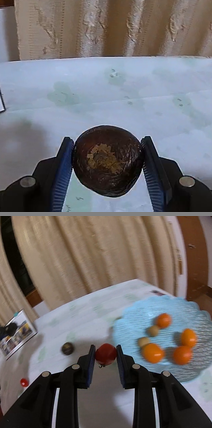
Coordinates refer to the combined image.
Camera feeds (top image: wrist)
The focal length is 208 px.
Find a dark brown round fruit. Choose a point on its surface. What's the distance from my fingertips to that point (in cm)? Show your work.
Where the fingertips would meet: at (106, 143), depth ≈ 13.1 cm
Dark brown round fruit: at (107, 165), depth ≈ 10.3 cm
Forward = object depth - fingertip depth = 10.3 - 13.1 = -2.8 cm
Right of the fingertips ≈ 0.0 cm
Down from the fingertips ≈ 0.5 cm
Total distance = sqrt(forward^2 + right^2 + down^2) = sqrt((-2.8)^2 + 0.0^2 + 0.5^2) = 2.8 cm
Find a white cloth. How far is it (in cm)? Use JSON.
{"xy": [143, 96], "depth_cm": 39.0}
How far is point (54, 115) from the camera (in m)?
0.323
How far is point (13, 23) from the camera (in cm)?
60.9
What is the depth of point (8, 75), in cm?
36.1
